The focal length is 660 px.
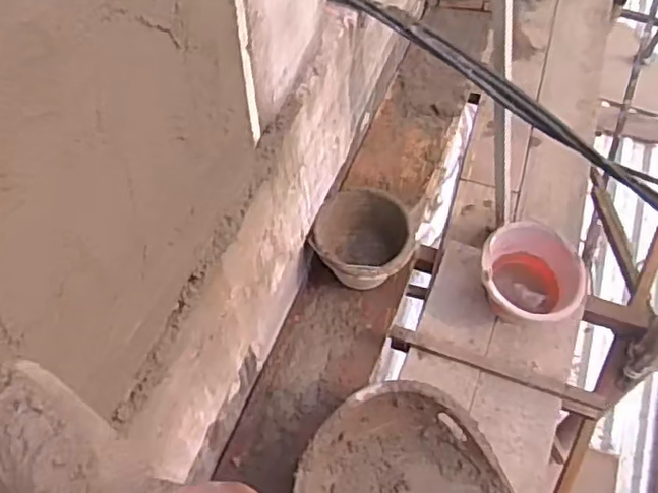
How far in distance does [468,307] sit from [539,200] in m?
0.451

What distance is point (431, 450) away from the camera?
1.481 meters

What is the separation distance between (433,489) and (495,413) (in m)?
0.233

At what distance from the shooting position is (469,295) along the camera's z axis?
1.699 metres

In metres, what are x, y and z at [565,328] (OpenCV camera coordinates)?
(0.607, 0.210, 1.634)

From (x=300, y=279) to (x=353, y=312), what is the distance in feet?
0.549

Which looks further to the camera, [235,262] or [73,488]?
[235,262]

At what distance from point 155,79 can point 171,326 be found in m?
0.369

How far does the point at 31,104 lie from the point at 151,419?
528 mm

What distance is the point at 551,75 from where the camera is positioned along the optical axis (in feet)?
7.181

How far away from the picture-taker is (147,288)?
85.5 centimetres

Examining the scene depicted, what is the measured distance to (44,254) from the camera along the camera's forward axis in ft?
2.069

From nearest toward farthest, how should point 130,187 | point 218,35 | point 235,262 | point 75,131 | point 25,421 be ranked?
point 25,421, point 75,131, point 130,187, point 218,35, point 235,262

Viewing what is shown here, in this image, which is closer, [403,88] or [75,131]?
[75,131]

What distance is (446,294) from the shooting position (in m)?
1.720

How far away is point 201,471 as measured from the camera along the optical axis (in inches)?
56.69

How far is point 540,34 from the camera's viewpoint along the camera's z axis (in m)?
2.304

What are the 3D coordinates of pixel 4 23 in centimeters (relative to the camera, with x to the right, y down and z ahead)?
(-23.0, -15.9, 49.9)

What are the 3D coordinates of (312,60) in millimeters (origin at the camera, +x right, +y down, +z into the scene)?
(-25, -340, 1227)

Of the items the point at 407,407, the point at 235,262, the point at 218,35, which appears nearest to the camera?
the point at 218,35

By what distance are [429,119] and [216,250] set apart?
1.200 m

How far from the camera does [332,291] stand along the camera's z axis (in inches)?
69.97

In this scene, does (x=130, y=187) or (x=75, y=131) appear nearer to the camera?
(x=75, y=131)
